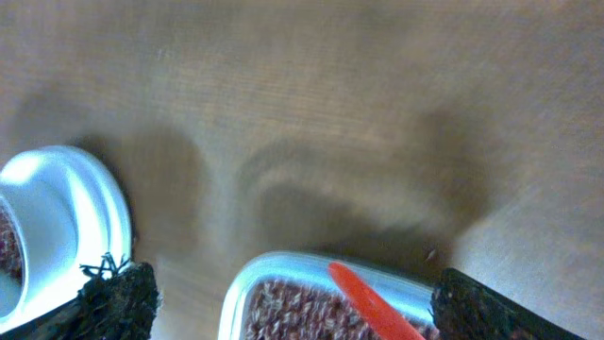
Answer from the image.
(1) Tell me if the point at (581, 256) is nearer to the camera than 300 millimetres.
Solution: Yes.
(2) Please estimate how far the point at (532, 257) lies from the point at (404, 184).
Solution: 91 millimetres.
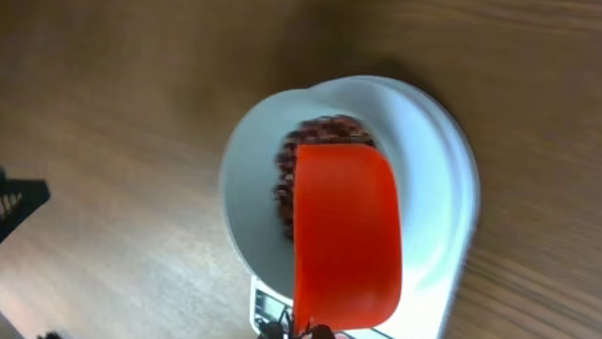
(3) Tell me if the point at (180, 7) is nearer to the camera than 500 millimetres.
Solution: Yes.
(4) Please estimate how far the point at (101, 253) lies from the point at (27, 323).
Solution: 284 millimetres.
